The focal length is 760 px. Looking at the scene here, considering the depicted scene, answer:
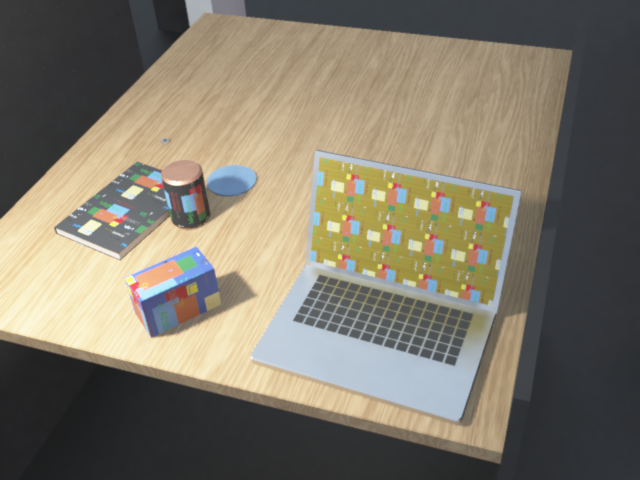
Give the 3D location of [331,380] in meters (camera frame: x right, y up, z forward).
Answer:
(0.017, -0.206, 1.114)

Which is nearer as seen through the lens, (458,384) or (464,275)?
(458,384)

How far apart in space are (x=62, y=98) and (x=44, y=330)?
92.2cm

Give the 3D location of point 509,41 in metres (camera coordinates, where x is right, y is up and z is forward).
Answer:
(0.954, 0.999, 3.823)

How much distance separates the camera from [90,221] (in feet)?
4.63

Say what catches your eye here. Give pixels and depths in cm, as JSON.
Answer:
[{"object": "can", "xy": [186, 194], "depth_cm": 135.1}, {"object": "book", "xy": [119, 213], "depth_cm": 142.7}]

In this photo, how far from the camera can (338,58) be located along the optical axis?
6.147 feet

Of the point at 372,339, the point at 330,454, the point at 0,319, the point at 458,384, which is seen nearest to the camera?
the point at 458,384

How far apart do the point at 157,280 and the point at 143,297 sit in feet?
0.13

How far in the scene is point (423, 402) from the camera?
3.534ft

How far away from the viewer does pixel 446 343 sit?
115.7 centimetres

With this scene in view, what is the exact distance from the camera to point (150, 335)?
1206 mm

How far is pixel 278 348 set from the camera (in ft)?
3.82

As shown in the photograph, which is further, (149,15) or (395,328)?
(149,15)

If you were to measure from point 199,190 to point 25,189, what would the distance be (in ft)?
2.42

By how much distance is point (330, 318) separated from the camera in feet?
3.96

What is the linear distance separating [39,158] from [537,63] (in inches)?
49.23

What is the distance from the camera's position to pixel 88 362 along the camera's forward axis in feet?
7.59
